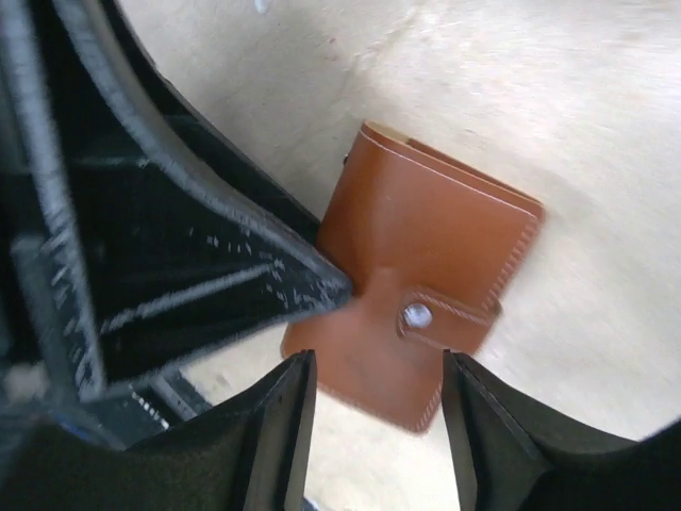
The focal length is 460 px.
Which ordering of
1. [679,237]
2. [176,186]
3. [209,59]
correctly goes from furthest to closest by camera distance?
1. [209,59]
2. [679,237]
3. [176,186]

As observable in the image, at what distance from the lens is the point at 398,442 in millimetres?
227

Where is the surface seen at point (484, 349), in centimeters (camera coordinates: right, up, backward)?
(6.3, -4.1, -19.6)

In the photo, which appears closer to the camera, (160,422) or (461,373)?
(461,373)

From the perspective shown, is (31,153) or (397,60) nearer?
(31,153)

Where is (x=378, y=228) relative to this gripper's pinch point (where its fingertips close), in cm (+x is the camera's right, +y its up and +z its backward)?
(0.1, 3.8, -1.8)

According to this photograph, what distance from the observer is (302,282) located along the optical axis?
157 mm

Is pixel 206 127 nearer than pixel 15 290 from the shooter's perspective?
No

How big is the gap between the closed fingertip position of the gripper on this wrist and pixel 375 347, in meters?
0.034

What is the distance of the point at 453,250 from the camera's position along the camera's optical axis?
161 mm

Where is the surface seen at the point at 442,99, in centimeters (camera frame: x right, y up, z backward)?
(3.9, 5.9, -17.3)

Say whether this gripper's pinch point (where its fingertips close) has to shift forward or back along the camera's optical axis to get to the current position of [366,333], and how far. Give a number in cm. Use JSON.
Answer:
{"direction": "forward", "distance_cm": 3.2}

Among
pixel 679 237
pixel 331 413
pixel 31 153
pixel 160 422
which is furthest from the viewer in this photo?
pixel 160 422

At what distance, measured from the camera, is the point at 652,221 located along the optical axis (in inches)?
6.22

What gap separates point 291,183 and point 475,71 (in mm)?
89

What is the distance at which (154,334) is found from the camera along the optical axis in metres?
0.140

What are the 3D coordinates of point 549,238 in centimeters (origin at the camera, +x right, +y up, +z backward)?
(8.2, 0.6, -17.3)

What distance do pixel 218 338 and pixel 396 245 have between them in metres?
0.067

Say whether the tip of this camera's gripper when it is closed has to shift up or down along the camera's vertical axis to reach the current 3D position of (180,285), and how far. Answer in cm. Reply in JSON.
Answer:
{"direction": "up", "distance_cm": 2.0}

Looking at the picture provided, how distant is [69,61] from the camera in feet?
0.312

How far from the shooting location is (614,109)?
153 mm

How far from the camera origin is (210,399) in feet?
0.868

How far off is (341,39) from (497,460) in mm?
158

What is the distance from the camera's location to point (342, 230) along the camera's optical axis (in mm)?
173

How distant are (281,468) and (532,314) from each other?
0.404 ft

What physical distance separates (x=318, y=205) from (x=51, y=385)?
0.387 ft

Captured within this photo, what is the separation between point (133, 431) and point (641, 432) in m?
0.276
